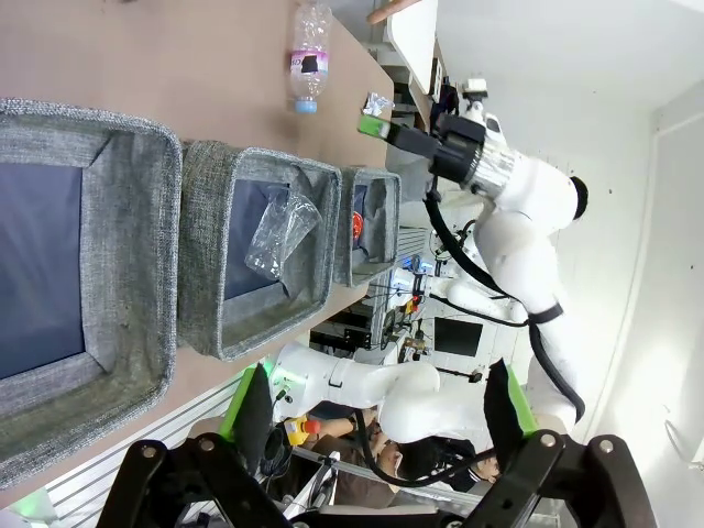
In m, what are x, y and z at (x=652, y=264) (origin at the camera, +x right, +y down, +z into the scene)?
(2.477, -0.045, 2.675)

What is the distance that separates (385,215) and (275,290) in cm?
40.4

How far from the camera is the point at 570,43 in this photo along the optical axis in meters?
2.068

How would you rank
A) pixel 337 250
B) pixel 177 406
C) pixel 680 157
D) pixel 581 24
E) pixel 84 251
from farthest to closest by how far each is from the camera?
1. pixel 680 157
2. pixel 581 24
3. pixel 337 250
4. pixel 177 406
5. pixel 84 251

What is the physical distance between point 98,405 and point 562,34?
9.223 feet

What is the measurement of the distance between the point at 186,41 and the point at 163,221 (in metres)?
0.210

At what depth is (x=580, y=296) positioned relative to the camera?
3.196 m

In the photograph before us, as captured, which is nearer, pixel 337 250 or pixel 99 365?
pixel 99 365

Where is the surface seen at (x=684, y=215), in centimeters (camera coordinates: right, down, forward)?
(239.0, -39.9, 216.9)

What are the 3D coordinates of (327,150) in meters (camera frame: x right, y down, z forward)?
(-0.052, -0.219, 0.707)

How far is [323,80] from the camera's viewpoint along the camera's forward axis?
1.788 feet

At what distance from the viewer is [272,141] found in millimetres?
536

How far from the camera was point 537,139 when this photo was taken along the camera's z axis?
3.126 m

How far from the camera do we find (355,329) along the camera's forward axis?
2.153 metres

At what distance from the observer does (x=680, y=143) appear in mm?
2215

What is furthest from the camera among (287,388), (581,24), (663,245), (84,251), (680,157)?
(663,245)

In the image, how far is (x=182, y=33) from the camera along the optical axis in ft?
1.081

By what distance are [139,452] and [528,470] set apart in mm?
99

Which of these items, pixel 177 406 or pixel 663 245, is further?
pixel 663 245

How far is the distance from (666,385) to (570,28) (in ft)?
7.997

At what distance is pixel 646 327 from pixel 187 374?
339.6cm

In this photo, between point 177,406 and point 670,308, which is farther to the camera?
point 670,308

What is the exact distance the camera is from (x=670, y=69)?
1801 mm
